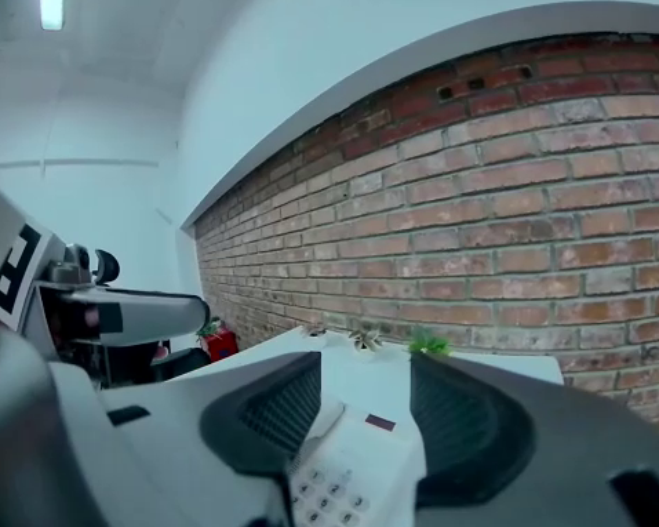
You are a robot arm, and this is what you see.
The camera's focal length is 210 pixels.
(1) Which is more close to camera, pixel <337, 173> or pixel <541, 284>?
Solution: Pixel <541, 284>
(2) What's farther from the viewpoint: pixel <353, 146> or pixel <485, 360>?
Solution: Pixel <353, 146>
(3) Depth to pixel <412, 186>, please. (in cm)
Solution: 45 cm
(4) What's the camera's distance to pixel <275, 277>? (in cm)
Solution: 92 cm
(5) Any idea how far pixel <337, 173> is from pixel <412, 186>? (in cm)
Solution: 25 cm
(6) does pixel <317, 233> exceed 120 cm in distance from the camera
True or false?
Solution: False
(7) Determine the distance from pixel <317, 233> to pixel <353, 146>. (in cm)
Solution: 30 cm
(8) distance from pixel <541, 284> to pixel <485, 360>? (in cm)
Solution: 20 cm
